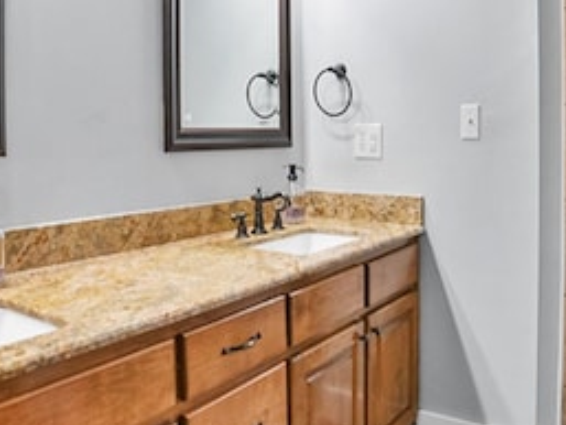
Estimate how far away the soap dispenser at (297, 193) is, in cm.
237.7
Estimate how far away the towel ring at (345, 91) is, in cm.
240.0
